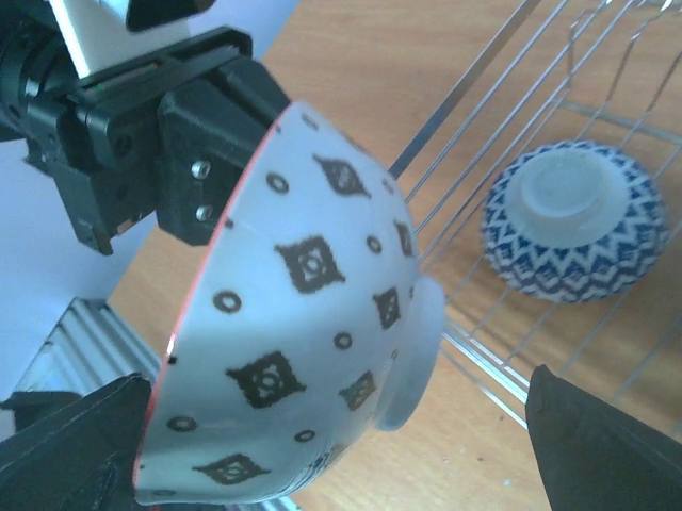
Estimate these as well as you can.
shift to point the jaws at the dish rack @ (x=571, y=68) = 20.5 cm to the right, 5.9 cm up
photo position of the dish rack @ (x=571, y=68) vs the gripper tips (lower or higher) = higher
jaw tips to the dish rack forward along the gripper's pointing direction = 33.5 cm
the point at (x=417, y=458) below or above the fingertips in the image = below
